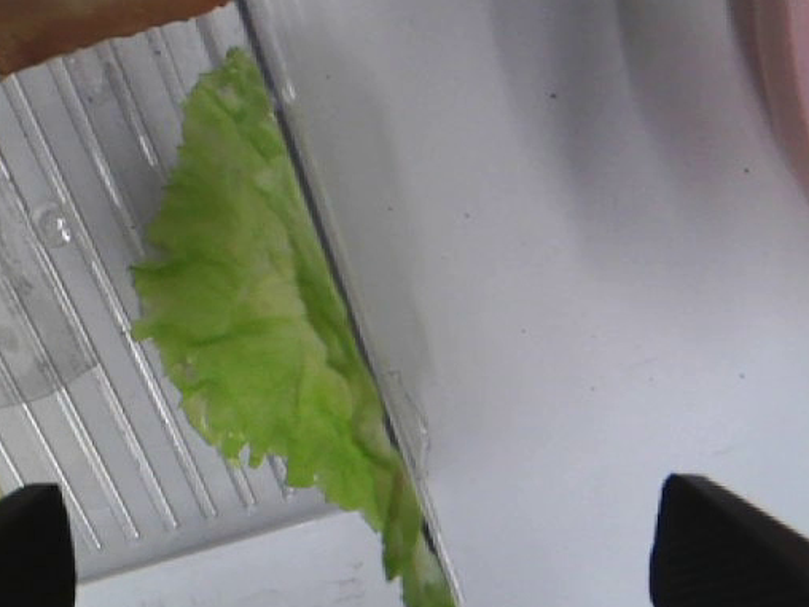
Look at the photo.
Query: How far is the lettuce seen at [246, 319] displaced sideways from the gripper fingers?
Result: 2.5 cm left
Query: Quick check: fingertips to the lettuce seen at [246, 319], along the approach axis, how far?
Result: Roughly 6.1 cm
